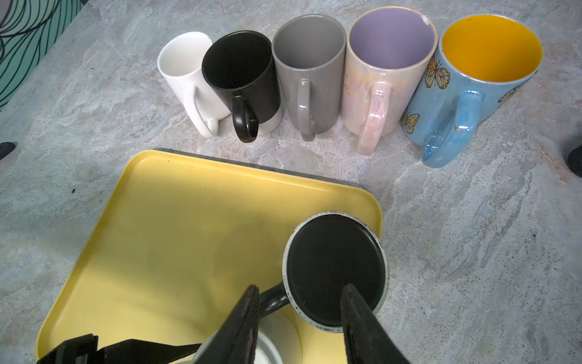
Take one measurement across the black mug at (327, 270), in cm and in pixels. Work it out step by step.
Actual size ~ 7.8 cm
Opposite edges: (282, 260), (388, 284)
Size in pixels = sqrt((388 - 282)**2 + (284 - 260)**2) = 109 px
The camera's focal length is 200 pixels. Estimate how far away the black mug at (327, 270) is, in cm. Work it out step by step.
Distance = focal length * actual size / size in pixels = 200 * 7.8 / 109 = 14.3 cm
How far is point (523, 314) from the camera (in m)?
0.207
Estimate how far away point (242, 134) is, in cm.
24.0
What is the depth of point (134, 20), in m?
0.477
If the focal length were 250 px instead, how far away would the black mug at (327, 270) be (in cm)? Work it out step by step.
Distance = focal length * actual size / size in pixels = 250 * 7.8 / 109 = 17.9 cm
